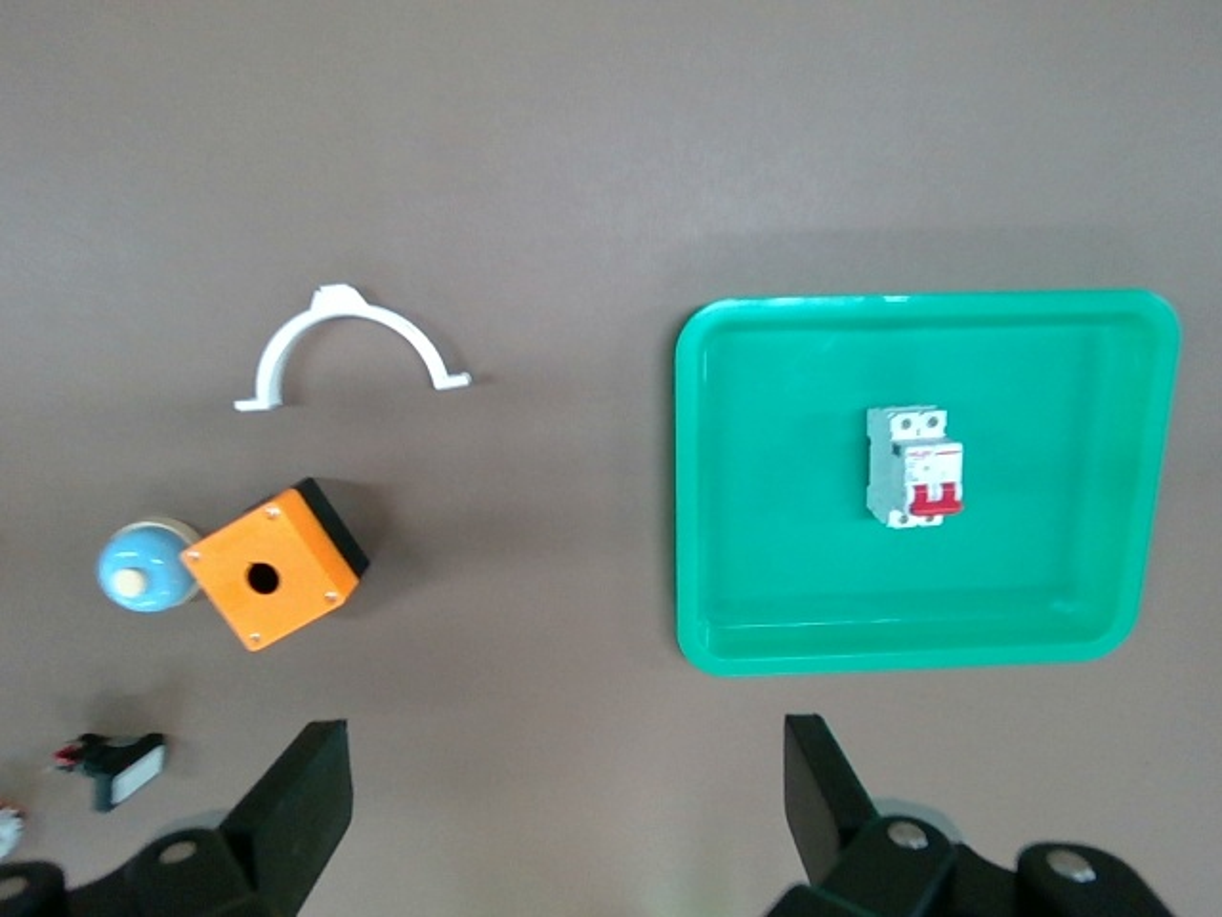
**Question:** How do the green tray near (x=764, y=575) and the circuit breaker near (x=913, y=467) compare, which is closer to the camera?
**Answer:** The circuit breaker

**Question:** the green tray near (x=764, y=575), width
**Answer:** 33.3 centimetres

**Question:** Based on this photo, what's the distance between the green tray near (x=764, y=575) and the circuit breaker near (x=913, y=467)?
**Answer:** 13.8 centimetres

